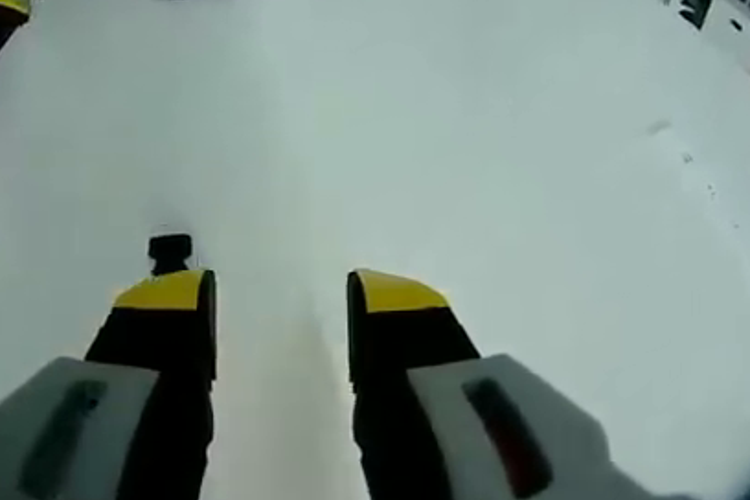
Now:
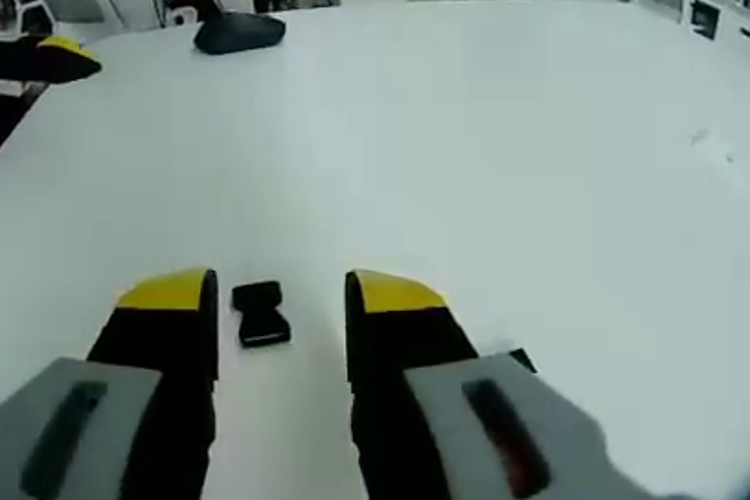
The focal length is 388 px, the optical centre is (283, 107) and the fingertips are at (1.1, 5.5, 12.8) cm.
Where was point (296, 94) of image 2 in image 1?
[262, 50]
